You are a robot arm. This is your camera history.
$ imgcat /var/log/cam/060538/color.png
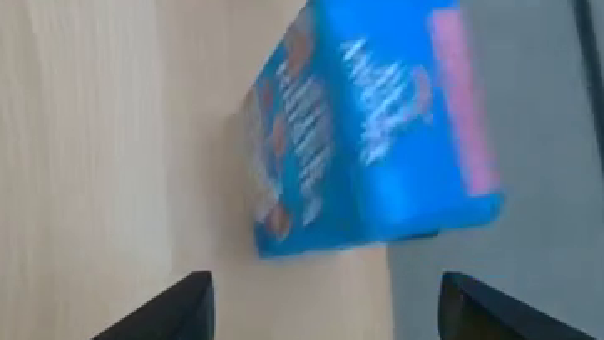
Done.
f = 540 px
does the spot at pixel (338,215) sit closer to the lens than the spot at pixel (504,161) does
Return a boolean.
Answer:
true
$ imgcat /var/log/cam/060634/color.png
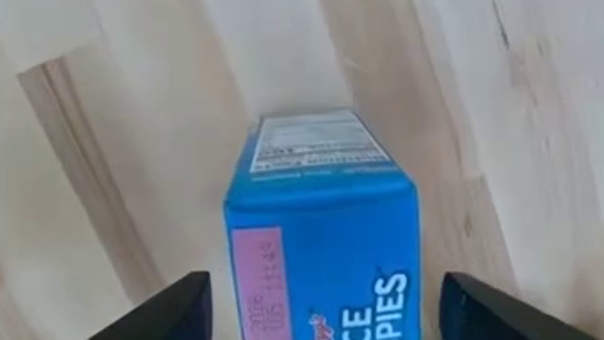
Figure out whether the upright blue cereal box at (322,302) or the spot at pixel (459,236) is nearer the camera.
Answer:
The upright blue cereal box at (322,302) is closer to the camera.
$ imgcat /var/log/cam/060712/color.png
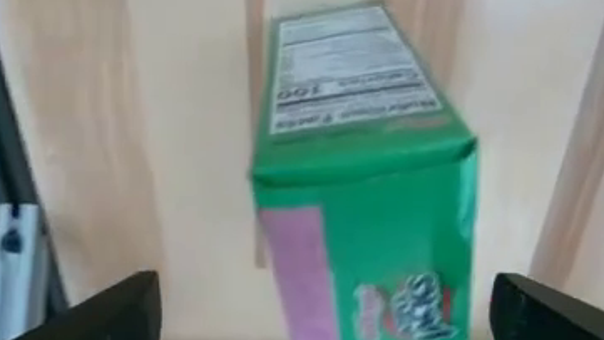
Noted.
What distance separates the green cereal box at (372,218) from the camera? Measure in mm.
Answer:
The camera is 96 mm from the green cereal box at (372,218).
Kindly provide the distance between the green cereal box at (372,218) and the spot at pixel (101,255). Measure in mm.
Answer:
They're about 191 mm apart.
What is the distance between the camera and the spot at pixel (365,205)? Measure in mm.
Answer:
The spot at pixel (365,205) sits about 95 mm away.
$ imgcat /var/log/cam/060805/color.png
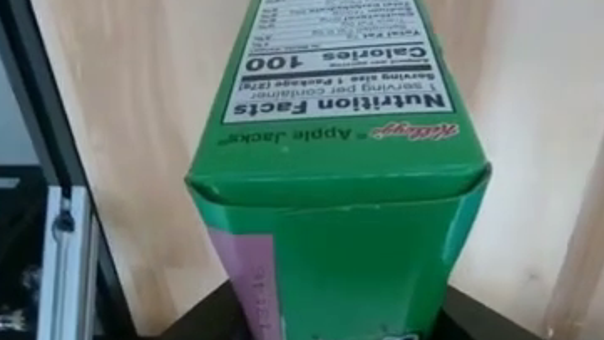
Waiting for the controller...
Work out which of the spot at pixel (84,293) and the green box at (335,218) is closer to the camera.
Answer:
Closer: the green box at (335,218)
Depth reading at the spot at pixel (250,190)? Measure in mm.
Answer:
Roughly 65 mm.
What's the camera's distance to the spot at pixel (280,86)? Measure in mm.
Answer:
84 mm from the camera.
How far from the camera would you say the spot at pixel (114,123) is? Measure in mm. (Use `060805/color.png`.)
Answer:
Estimated at 235 mm.
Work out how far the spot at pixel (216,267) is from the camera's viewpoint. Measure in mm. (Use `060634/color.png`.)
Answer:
I'd say 253 mm.
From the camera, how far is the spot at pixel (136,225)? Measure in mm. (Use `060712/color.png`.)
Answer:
244 mm or so.
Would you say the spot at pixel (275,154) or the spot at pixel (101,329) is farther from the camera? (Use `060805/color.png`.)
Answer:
The spot at pixel (101,329) is farther.
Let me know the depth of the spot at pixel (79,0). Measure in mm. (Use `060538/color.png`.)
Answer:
Somewhere near 249 mm.
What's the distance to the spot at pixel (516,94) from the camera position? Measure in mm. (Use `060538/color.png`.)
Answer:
I'd say 1616 mm.
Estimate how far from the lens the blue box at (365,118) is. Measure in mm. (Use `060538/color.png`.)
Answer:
149 mm, roughly.
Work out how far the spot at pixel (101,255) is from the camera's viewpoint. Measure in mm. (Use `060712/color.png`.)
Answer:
It's about 251 mm away.
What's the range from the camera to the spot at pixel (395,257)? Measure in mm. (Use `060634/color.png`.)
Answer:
Looks like 121 mm.
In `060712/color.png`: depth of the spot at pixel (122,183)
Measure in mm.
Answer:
234 mm or so.
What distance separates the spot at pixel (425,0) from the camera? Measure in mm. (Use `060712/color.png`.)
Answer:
204 mm from the camera.
